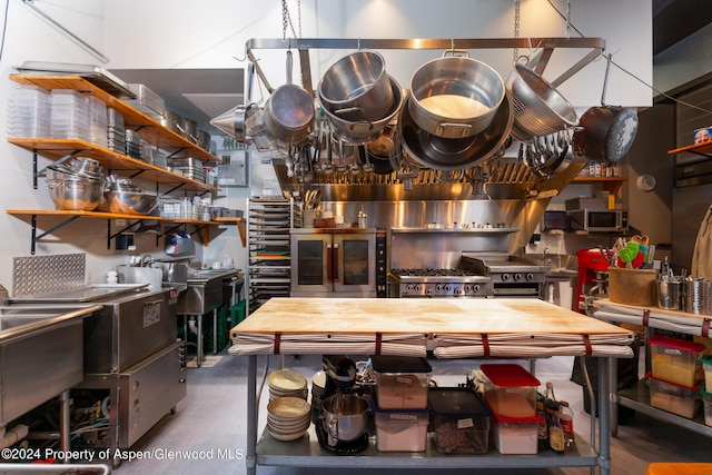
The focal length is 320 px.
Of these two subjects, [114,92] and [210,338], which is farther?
[210,338]

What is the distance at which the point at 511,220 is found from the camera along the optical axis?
465cm

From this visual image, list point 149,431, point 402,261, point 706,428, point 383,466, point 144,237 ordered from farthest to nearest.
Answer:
point 402,261 → point 144,237 → point 149,431 → point 706,428 → point 383,466

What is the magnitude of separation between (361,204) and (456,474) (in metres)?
3.32

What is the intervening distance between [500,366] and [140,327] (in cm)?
226

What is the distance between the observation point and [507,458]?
1532 millimetres

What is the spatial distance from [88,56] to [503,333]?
152 inches

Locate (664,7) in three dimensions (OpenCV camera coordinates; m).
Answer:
(3.48, -2.60, 3.66)

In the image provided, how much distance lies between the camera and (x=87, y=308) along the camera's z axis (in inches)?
70.5

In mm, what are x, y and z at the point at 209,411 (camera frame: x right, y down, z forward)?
(-1174, 1392, 2604)

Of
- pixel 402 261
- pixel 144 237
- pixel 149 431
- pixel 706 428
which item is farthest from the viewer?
pixel 402 261

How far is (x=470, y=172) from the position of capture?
226 centimetres

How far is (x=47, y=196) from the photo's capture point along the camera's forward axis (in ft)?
7.60

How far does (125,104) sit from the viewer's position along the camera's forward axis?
7.95ft

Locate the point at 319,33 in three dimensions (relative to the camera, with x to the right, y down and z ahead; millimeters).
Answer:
(-352, -1981, 3158)

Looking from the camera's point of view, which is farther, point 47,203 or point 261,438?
point 47,203

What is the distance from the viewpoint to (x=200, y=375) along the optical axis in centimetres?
327

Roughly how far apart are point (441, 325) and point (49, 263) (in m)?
2.68

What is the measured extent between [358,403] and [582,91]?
3.52m

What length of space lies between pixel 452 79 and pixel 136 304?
2.34m

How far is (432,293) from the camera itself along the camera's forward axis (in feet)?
12.2

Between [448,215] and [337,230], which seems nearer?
[337,230]

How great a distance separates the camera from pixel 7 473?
4.83 feet
